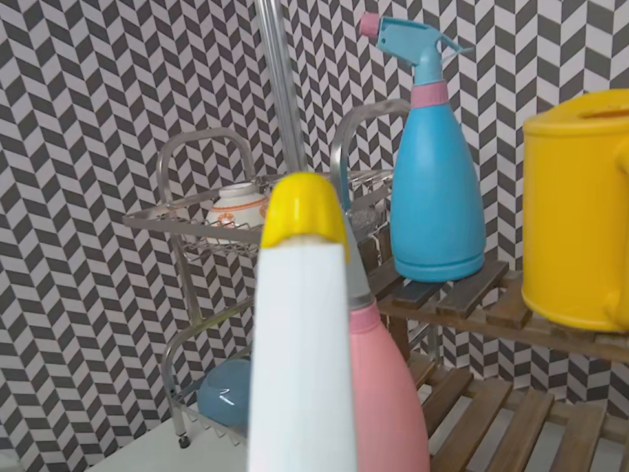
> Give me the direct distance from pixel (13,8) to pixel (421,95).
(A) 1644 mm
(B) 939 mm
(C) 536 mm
(C) 536 mm
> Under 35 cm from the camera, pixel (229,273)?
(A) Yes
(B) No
(B) No
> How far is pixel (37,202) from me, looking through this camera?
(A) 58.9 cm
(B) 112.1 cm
(A) 58.9 cm
